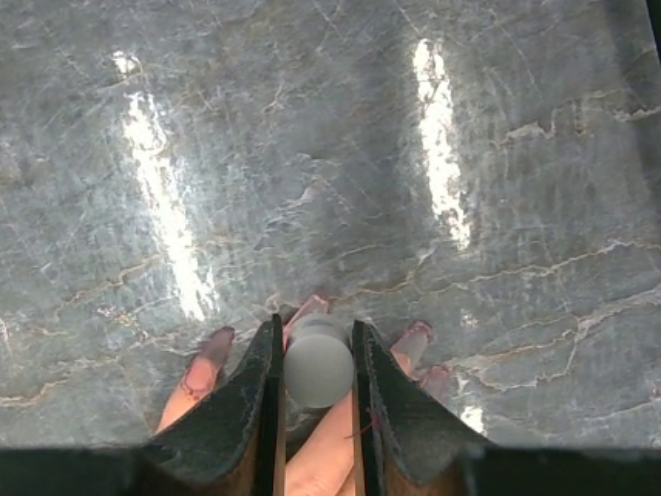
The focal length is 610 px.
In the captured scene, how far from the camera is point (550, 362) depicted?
188 millimetres

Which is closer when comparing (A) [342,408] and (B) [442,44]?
(B) [442,44]

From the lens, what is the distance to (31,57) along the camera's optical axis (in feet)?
0.515

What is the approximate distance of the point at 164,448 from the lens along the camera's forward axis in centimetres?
7.6

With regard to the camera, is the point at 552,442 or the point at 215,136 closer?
the point at 215,136

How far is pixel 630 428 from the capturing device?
7.76 inches

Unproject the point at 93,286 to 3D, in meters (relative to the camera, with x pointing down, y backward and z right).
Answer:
(0.012, -0.182, -0.072)

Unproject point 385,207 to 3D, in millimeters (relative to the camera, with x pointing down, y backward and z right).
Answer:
(-11, -170, 15)

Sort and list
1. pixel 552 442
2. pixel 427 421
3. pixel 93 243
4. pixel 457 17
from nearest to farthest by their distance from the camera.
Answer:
1. pixel 427 421
2. pixel 457 17
3. pixel 93 243
4. pixel 552 442

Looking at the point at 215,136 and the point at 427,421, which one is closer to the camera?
the point at 427,421

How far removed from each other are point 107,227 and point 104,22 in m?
0.056

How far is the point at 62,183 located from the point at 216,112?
5.0 cm

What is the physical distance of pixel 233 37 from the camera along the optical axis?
15.4cm

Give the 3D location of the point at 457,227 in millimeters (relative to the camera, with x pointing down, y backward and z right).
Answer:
(-6, -172, 36)

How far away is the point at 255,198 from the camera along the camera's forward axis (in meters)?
0.170

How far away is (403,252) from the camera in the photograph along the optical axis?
0.175 m

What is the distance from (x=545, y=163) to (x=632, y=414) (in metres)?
0.093

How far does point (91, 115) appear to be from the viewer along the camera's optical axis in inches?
6.39

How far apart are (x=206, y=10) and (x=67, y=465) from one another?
5.43 inches

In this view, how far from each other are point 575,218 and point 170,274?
118mm

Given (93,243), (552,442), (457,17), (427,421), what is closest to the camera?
(427,421)

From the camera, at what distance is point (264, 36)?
153 mm

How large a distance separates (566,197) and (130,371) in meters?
0.143
